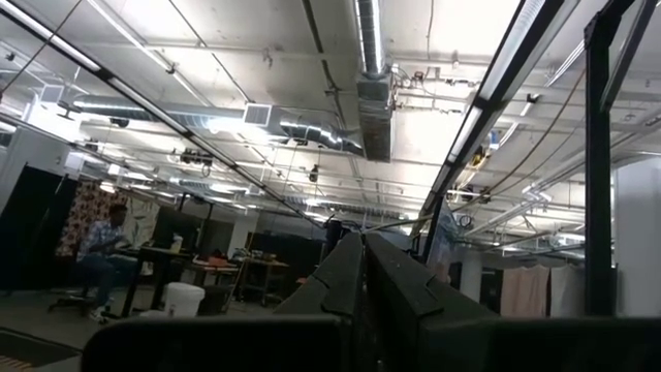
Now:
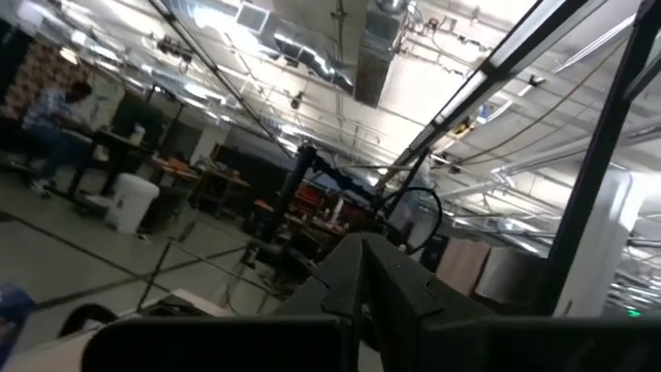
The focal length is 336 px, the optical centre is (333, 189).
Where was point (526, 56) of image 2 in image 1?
[513, 80]
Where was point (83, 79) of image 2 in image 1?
[122, 204]
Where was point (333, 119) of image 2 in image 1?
[352, 182]
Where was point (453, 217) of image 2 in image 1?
[500, 246]
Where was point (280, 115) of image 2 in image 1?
[302, 190]
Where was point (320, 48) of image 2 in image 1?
[324, 123]
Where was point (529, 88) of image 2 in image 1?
[529, 106]
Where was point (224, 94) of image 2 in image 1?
[247, 185]
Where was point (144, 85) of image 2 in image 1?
[174, 195]
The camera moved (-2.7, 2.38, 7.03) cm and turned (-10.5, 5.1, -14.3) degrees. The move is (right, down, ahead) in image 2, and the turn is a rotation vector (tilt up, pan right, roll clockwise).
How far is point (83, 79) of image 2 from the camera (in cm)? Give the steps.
Match in image 1: (122, 204)
Lens distortion: small
Without the rotation = (122, 204) rotated by (10.5, -5.1, 14.3) degrees = (83, 80)
Shift in y = 80 − 79 = 1 px, too small to triangulate
Depth by eye ≈ 461.1 cm
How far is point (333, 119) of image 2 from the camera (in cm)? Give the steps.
Match in image 1: (352, 182)
Lens distortion: small
Without the rotation = (352, 182) rotated by (10.5, -5.1, 14.3) degrees = (331, 121)
Shift in x = 331 − 333 = -2 px, too small to triangulate
Depth by eye ≈ 528.5 cm
